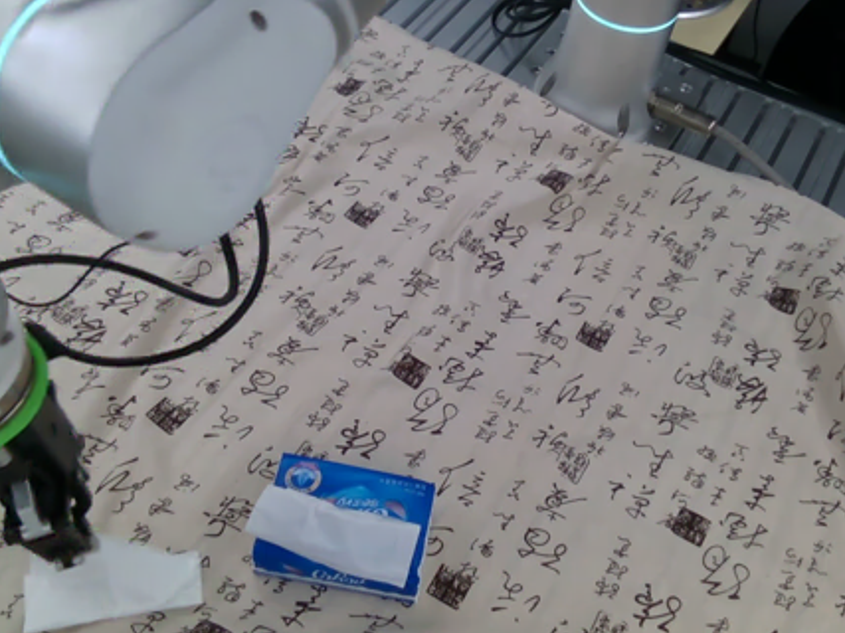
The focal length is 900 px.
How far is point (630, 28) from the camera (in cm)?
101.6
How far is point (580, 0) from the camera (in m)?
1.036
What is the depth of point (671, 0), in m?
1.001
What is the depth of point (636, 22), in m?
1.011
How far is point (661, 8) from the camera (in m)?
1.002
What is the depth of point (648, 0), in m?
0.988
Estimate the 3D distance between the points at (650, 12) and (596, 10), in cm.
6.0
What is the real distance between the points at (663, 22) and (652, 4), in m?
0.039
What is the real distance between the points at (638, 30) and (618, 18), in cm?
2.8
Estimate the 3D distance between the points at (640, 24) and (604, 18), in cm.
4.1
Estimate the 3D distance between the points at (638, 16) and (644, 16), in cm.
0.7
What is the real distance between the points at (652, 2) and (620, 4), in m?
0.034
